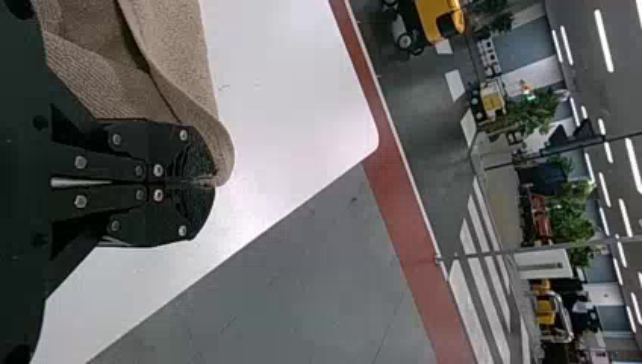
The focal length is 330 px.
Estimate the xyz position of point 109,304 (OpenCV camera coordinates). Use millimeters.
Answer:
(-130, 74, 196)

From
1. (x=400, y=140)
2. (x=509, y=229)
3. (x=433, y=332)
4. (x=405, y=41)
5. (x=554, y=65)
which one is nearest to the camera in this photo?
(x=433, y=332)

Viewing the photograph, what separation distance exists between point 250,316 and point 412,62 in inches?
160.94

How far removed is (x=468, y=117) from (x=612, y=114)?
3.275m

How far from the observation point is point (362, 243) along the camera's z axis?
2100mm

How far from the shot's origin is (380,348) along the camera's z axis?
1.983 m

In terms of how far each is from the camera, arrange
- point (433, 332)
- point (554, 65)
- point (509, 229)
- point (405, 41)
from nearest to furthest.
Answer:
point (433, 332), point (405, 41), point (509, 229), point (554, 65)

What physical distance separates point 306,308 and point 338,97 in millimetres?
1256

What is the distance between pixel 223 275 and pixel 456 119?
5850 mm

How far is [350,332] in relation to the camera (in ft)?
5.811

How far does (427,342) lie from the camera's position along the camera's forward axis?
2.583 metres

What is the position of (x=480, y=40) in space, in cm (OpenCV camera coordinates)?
(621.4, -563.5, 1310.5)

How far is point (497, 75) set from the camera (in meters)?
13.168

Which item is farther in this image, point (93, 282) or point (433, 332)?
point (433, 332)

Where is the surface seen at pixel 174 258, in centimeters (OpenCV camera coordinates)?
(-10.9, 5.6, 23.5)

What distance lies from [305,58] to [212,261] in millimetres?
311

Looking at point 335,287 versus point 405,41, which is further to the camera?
point 405,41

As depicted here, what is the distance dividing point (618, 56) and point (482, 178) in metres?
3.303

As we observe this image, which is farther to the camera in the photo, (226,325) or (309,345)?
(309,345)

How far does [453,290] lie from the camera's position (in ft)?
11.305

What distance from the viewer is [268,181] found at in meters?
0.335

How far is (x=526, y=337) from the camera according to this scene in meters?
6.358

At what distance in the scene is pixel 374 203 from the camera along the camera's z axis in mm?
2381
